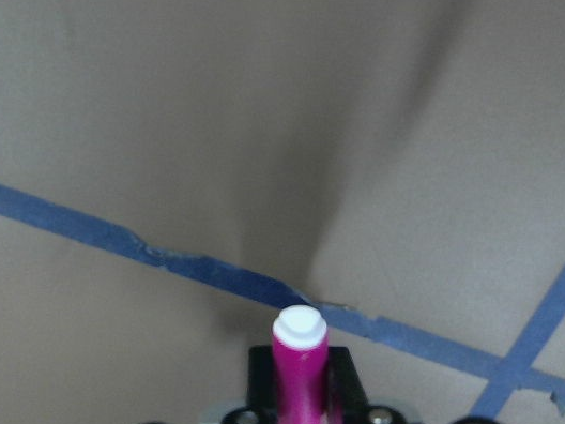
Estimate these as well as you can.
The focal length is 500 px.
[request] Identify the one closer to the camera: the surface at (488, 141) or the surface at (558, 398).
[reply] surface at (488, 141)
